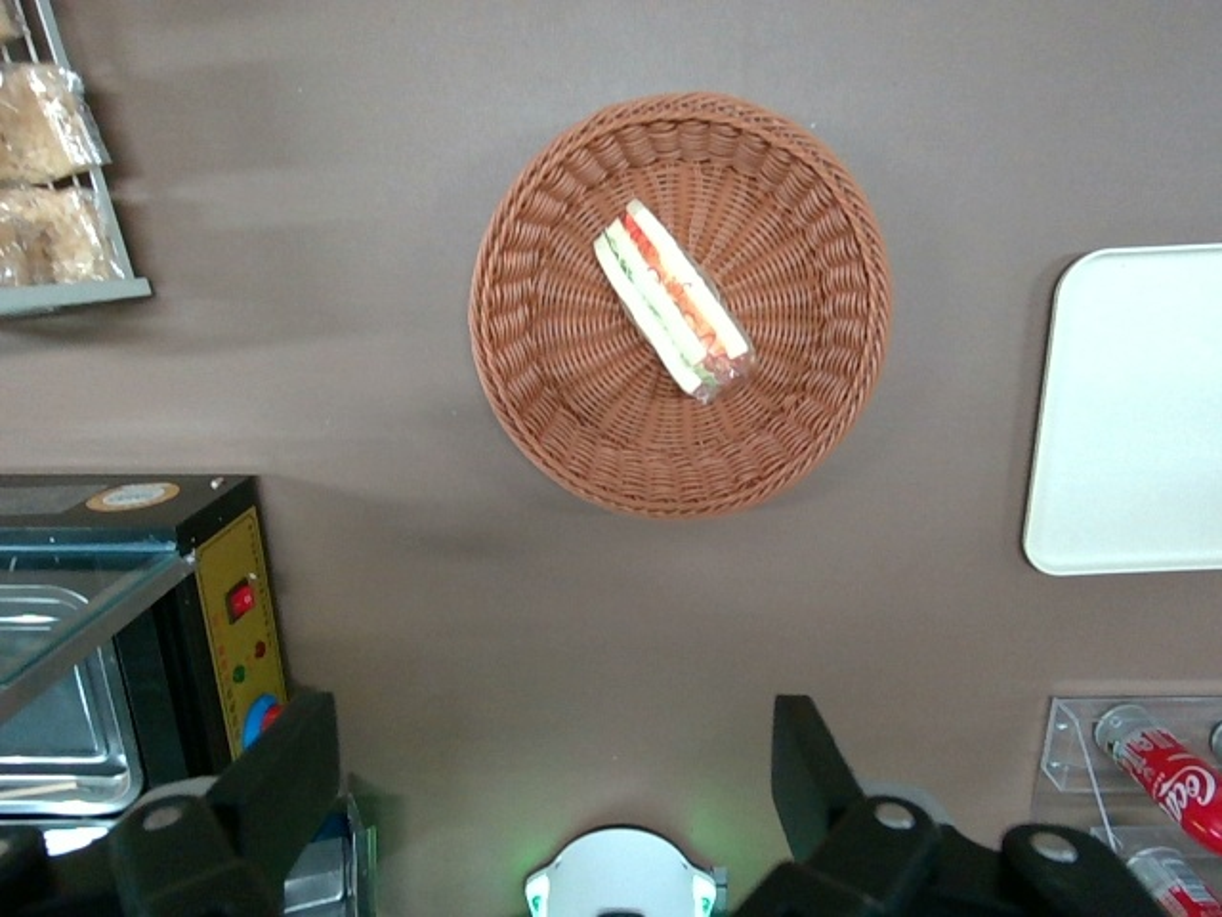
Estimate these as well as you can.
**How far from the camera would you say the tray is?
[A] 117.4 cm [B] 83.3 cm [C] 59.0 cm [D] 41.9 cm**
C

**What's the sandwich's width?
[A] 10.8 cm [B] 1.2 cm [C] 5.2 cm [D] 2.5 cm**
C

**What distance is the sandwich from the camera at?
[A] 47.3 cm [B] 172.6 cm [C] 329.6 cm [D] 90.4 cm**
A

